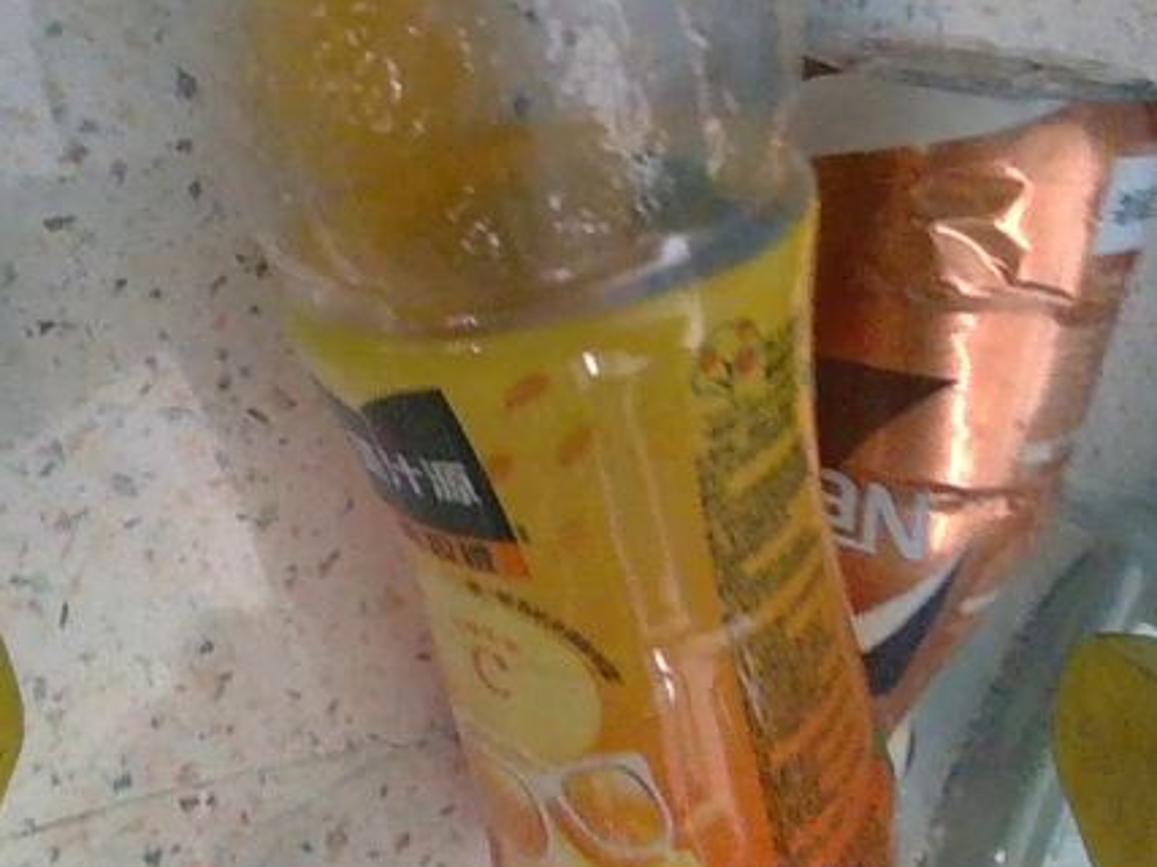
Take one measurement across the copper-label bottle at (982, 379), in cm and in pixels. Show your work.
Physical size ~ 9.0 cm
Edges: (982, 55), (982, 608)
Apparent size = 608 - 55 = 553 px
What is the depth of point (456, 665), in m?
0.130
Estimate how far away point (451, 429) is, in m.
0.104
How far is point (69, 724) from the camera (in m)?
0.133
